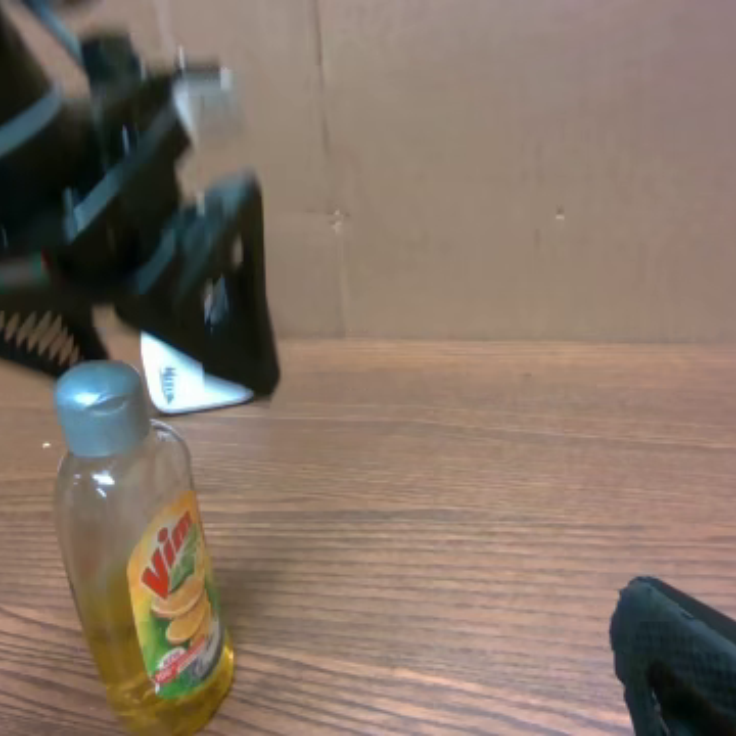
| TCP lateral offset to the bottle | Left: 6.0 cm. |
